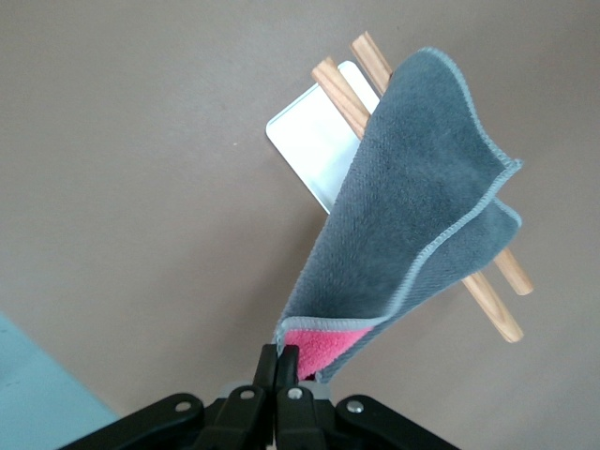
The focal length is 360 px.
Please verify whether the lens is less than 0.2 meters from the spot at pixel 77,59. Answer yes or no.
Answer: No.
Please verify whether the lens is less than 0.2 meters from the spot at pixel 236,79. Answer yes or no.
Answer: No.
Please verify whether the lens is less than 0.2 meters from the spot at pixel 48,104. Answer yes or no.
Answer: No.
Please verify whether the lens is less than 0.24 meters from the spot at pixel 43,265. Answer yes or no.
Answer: No.
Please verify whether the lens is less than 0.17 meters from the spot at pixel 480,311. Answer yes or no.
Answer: No.
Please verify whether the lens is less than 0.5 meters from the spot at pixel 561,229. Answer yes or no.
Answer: Yes.
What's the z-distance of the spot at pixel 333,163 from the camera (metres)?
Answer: 0.340
